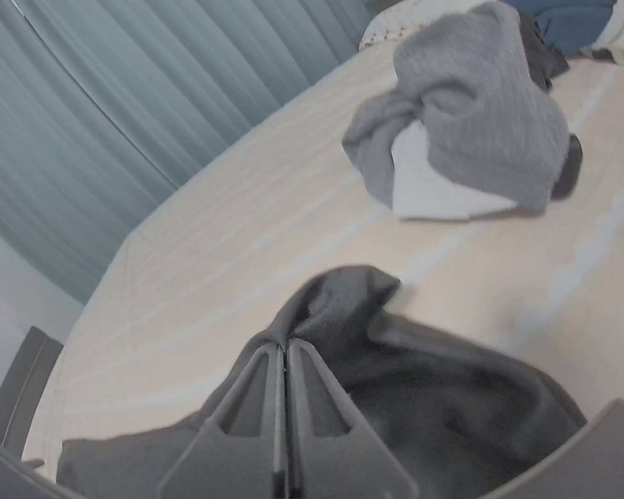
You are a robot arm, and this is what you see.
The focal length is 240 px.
what's the real distance the point at (95,282) to the point at (159,159)
(Unit: centimeters) Round it. 132
Distance from camera to the point at (424,378): does it exceed 7cm? (yes/no) yes
Is the distance from the camera to the point at (78,267) greater than the distance to the point at (73,153)? (yes/no) yes
